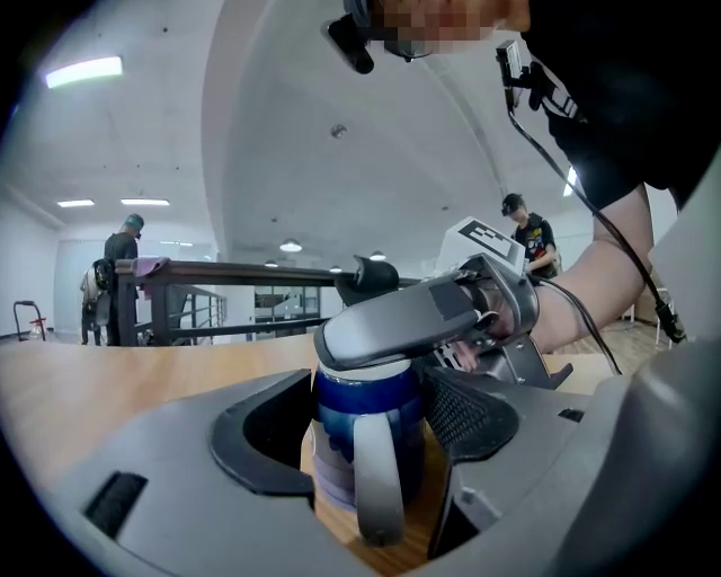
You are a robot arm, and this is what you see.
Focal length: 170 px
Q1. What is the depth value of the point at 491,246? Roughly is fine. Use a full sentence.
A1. The camera is separated from the point at 491,246 by 0.12 m.

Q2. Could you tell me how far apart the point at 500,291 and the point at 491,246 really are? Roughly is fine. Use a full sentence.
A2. The actual distance between the point at 500,291 and the point at 491,246 is close to 0.04 m.

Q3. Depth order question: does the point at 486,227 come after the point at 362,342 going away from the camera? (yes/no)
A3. Yes.

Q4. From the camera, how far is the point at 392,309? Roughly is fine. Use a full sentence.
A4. The point at 392,309 appears at a camera distance of 0.08 m.

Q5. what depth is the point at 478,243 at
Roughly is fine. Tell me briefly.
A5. The point at 478,243 sits 0.12 m from the camera.

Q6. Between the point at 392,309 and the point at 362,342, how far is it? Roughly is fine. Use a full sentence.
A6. The distance separating the point at 362,342 and the point at 392,309 is roughly 0.02 m.

